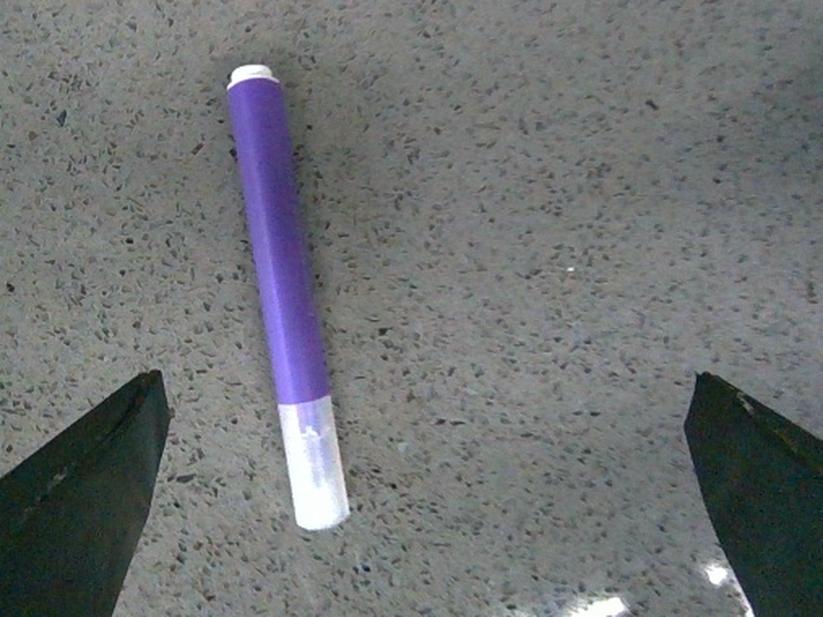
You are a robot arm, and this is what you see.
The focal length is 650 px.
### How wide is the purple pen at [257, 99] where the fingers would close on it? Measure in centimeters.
I'd put it at 1.4 centimeters.

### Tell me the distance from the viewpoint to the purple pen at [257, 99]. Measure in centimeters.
Approximately 18.5 centimeters.

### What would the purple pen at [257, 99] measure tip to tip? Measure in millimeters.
Roughly 132 millimeters.

